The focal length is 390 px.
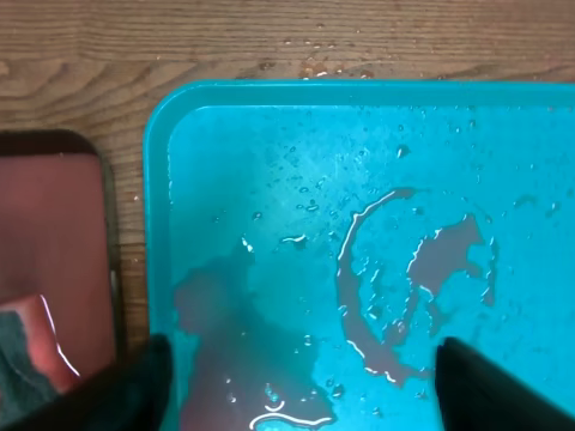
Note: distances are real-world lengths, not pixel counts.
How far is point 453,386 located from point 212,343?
0.775 ft

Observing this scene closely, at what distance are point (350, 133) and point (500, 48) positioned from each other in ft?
0.501

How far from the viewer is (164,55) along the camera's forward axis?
29.3 centimetres

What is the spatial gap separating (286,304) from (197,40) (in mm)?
212

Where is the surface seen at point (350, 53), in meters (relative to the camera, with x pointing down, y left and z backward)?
(-0.129, -0.050, -0.307)

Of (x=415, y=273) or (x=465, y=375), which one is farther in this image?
(x=415, y=273)

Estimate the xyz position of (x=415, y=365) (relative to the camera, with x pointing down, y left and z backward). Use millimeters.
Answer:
(121, -103, -308)

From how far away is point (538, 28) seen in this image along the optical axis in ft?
1.059

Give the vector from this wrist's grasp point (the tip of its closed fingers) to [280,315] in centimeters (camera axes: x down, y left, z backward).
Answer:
(4.2, 0.8, -20.2)

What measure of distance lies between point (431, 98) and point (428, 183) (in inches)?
2.66

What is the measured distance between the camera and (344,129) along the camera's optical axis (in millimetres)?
302

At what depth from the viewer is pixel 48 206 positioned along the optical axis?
0.280 m

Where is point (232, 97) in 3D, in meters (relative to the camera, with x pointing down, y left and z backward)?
(-0.087, 0.040, -0.288)

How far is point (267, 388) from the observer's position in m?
0.297

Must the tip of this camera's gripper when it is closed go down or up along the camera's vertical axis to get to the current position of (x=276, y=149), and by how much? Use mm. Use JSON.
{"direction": "up", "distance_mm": 84}

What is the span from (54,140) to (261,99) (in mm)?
149

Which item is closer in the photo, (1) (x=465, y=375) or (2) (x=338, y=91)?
(1) (x=465, y=375)

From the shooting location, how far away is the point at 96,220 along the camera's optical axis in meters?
0.283

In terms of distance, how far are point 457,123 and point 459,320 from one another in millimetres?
161

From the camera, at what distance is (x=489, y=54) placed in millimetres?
318

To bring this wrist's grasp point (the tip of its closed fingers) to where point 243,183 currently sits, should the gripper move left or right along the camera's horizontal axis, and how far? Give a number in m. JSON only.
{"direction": "left", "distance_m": 0.036}

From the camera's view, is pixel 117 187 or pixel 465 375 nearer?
pixel 465 375

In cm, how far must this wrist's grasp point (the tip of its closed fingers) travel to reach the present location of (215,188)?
21.2

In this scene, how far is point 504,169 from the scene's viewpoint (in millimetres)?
315

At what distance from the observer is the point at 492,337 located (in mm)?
314
